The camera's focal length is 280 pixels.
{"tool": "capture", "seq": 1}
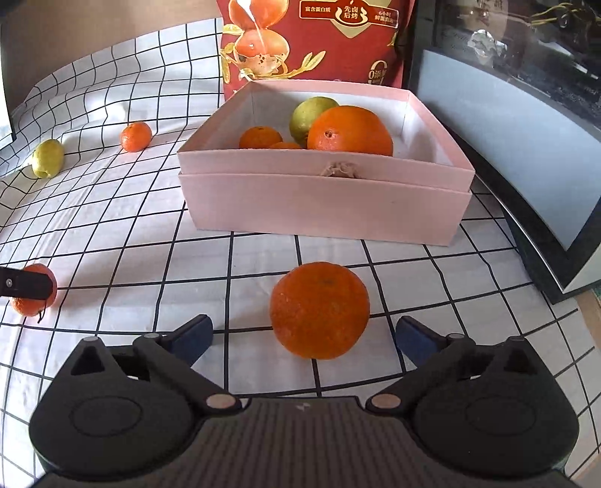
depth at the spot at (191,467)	35 millimetres
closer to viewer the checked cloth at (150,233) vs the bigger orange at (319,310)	The bigger orange
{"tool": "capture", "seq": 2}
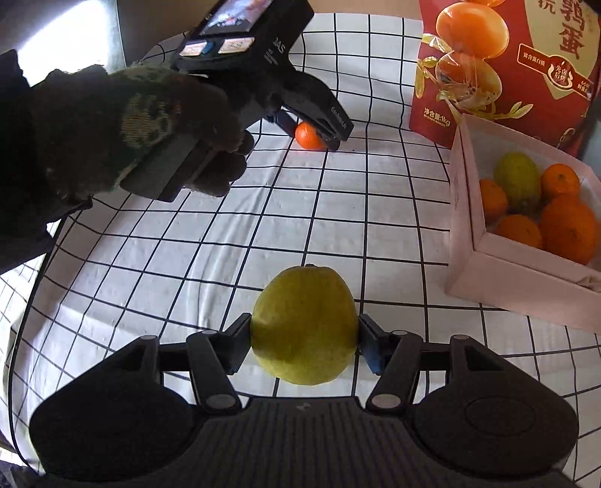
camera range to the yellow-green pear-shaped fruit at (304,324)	110 millimetres
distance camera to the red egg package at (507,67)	194 millimetres
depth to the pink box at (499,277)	156 millimetres
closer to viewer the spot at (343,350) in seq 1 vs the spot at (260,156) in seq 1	The spot at (343,350) in seq 1
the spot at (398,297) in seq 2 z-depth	193 millimetres
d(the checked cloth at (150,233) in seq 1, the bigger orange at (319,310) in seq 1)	170 millimetres
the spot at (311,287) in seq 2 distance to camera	117 millimetres
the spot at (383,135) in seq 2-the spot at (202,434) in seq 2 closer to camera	The spot at (202,434) in seq 2
